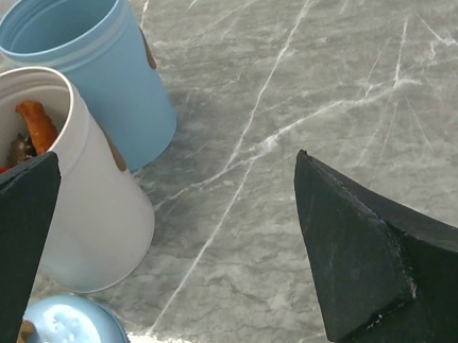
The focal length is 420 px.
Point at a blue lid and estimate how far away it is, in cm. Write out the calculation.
Position in the image: (80, 335)
Edges: (36, 332), (124, 332)
Size in pixels = 124 - 36 = 88 px
True size ≈ 6.3 cm
Distance = focal length · true size / size in pixels = 420 · 6.3 / 88 = 30.1 cm
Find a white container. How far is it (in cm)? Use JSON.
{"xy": [99, 239], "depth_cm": 29.5}
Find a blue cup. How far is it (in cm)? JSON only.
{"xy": [113, 66], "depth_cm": 32.3}
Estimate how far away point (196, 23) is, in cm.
52.6
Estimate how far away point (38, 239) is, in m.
0.130
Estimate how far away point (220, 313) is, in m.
0.299
